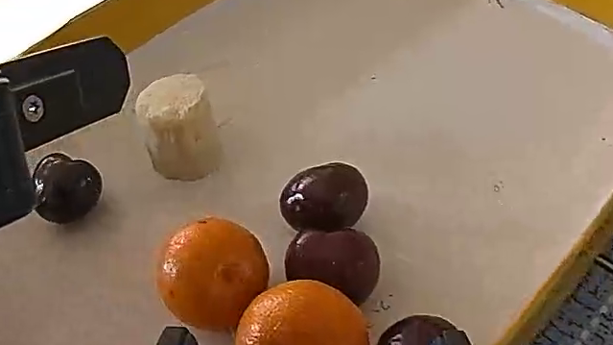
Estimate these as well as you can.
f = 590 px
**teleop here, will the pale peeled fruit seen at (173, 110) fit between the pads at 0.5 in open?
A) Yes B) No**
B

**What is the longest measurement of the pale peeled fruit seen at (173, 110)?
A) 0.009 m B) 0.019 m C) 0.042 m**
C

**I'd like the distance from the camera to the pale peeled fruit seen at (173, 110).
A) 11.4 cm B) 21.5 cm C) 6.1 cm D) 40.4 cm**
B

